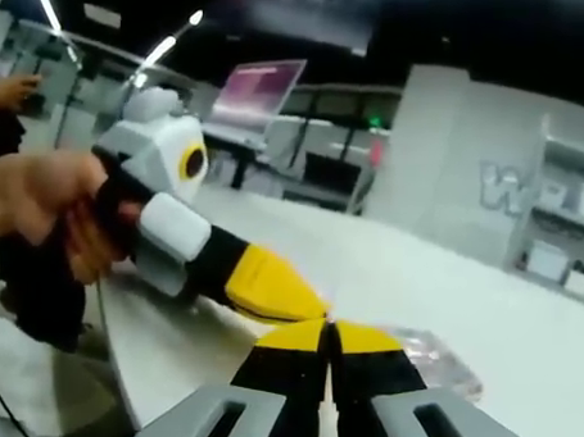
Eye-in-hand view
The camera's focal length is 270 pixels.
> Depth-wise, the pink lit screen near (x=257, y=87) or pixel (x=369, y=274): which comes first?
pixel (x=369, y=274)
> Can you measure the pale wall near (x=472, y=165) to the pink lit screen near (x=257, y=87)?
around 261.2 cm
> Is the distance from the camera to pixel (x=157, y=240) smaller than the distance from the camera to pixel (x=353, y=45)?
yes
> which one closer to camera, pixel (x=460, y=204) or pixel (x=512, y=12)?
pixel (x=512, y=12)
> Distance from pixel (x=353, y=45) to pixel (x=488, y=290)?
around 68.3 cm
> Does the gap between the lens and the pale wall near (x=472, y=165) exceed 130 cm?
yes
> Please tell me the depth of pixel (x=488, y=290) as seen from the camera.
around 48.7 cm
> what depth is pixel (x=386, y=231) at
around 99.6 cm
